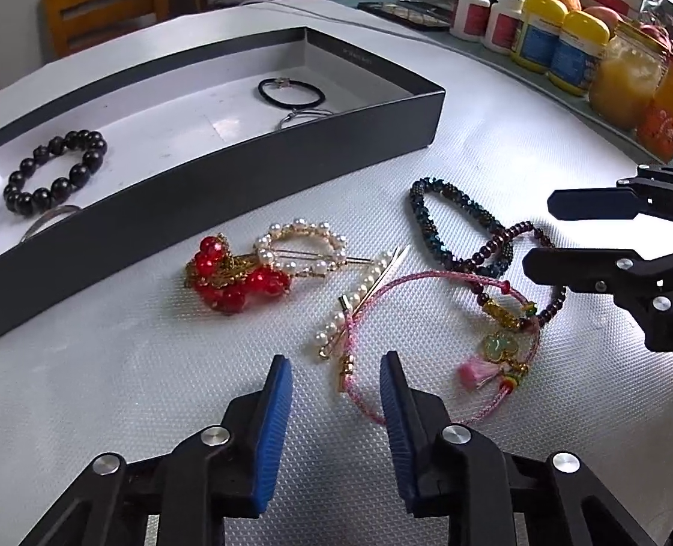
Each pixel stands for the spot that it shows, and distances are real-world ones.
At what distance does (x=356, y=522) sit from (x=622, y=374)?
0.454 feet

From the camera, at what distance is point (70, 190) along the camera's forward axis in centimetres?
17.9

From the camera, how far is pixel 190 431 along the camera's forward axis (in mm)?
114

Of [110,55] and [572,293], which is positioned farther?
[110,55]

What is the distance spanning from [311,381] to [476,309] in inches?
3.06

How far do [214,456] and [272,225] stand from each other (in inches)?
4.47

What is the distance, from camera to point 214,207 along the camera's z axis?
0.165 meters

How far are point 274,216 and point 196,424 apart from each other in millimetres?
106

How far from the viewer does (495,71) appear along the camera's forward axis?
14.26 inches

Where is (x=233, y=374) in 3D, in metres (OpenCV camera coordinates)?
(-0.038, 0.037, 0.129)

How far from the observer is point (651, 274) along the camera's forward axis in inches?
3.91

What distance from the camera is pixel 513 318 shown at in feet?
0.466

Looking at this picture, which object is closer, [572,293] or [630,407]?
[630,407]

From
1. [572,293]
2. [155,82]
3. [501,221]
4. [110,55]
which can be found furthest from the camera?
[110,55]

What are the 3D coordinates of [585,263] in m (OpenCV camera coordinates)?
(0.103, -0.004, 0.128)

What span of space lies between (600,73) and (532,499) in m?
0.462

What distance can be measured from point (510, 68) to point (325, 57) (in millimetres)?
263

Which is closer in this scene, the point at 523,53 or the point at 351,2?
the point at 523,53

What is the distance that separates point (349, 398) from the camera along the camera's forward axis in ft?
0.415

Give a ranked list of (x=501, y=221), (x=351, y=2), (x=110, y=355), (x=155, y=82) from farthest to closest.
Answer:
(x=351, y=2) > (x=155, y=82) > (x=501, y=221) > (x=110, y=355)

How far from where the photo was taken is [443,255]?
16.6 cm

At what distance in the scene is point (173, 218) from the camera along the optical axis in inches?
6.06

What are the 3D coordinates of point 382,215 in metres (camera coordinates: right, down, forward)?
(0.024, -0.030, 0.186)
